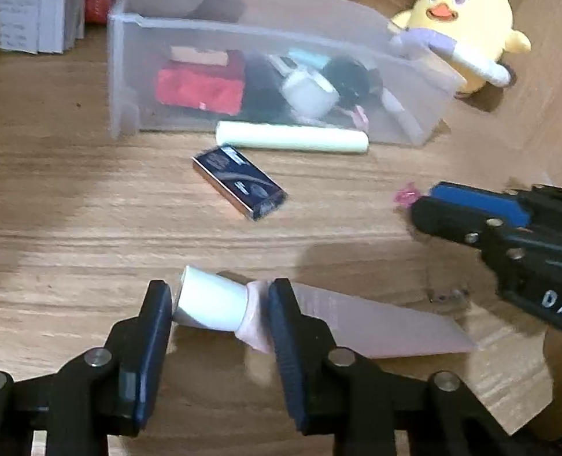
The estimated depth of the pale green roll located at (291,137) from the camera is 8.7 inches.
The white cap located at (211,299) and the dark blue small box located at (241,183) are 3.5 inches apart.
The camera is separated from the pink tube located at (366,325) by 5.6 inches.
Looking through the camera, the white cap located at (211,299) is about 4.4 inches away.
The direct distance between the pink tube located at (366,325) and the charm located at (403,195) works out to 3.5 inches.
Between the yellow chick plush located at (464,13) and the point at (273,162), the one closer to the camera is the point at (273,162).
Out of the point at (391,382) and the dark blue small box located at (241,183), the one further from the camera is the dark blue small box located at (241,183).
